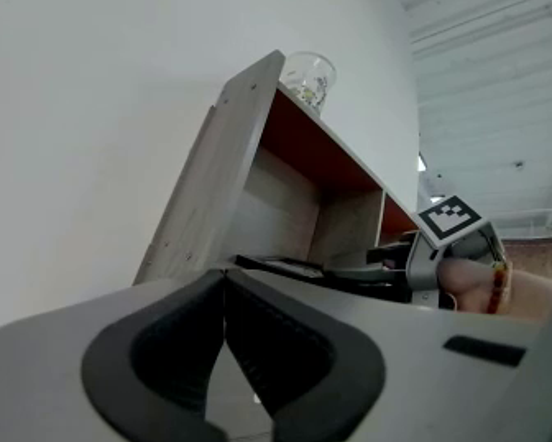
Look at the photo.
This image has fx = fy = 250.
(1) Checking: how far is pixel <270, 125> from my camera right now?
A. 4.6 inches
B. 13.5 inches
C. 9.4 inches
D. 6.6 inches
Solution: B. 13.5 inches
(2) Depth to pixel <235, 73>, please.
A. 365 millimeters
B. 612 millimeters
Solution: A. 365 millimeters
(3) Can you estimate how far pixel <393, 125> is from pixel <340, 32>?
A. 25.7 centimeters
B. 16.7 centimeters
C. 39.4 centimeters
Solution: C. 39.4 centimeters
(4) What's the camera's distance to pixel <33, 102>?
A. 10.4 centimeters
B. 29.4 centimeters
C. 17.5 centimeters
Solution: C. 17.5 centimeters
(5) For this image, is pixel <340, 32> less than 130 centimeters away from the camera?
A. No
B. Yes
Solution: B. Yes
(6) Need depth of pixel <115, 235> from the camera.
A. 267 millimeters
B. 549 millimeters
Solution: A. 267 millimeters
